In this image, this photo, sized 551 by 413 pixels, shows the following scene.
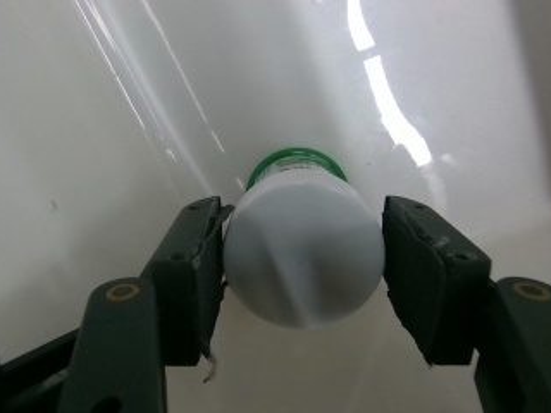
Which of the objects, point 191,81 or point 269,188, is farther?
point 191,81

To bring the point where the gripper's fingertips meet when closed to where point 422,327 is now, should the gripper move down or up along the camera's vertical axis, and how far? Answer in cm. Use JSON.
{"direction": "down", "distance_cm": 1.8}

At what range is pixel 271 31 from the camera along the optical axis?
0.127 meters

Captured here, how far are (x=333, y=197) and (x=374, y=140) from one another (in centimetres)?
6.6

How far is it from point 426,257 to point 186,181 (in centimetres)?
9.6

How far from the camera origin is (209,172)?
0.466 feet

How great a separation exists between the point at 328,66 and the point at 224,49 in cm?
3.6

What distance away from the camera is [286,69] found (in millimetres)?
131

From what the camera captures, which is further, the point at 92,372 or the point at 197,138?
the point at 197,138

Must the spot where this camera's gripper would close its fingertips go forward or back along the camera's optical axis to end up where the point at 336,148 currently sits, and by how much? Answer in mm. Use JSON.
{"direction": "forward", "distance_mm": 26}

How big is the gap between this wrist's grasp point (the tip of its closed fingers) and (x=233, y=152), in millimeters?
45

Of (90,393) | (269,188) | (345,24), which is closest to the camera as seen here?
(90,393)

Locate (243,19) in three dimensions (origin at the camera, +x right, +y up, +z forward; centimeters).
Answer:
(-1.1, 6.3, 12.6)

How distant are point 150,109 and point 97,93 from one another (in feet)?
0.064

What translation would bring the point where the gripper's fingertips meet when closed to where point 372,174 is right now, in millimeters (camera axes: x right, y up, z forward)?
(28, 18, 29)

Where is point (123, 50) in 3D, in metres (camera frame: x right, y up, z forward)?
(-0.053, 0.054, 0.130)

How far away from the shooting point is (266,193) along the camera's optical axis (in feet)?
0.262

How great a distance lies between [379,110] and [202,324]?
98mm

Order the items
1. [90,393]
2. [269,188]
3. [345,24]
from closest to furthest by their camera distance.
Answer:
1. [90,393]
2. [269,188]
3. [345,24]

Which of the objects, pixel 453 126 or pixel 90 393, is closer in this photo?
pixel 90 393

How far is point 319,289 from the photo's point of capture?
82 mm

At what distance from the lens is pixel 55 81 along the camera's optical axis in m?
0.133

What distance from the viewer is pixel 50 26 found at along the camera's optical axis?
12.7 cm

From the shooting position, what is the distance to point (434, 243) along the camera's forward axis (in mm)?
76

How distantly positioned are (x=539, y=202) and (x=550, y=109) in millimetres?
35

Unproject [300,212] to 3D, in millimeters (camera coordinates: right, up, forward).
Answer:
(5, -1, 80)

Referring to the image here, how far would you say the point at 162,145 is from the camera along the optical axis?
13.9cm
